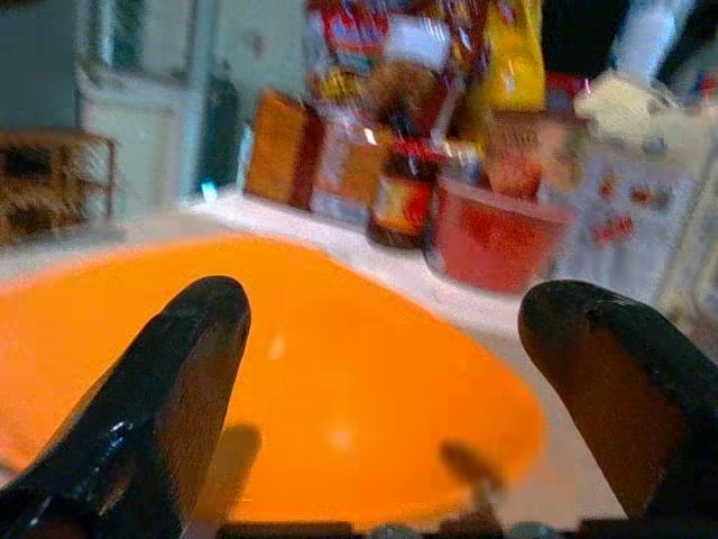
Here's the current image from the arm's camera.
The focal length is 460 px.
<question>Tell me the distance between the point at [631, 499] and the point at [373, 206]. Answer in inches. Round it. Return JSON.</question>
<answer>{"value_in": 18}</answer>
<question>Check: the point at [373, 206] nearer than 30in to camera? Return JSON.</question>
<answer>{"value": true}</answer>
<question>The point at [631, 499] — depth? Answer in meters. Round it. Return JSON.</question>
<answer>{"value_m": 0.07}</answer>
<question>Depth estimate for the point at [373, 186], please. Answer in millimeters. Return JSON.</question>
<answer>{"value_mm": 511}</answer>
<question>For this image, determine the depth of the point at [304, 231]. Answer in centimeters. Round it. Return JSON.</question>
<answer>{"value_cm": 47}</answer>
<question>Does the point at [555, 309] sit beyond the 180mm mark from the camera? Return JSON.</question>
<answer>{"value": false}</answer>
